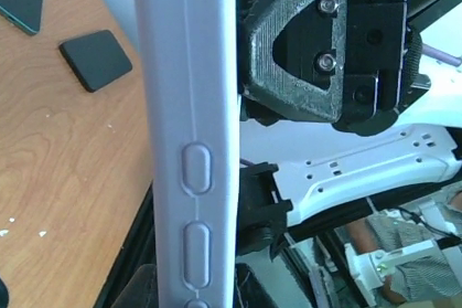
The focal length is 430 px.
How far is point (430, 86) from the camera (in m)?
0.314
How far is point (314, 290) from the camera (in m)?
0.974
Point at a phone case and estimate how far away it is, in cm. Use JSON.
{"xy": [189, 88], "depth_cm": 5.9}
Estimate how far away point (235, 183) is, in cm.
6.4
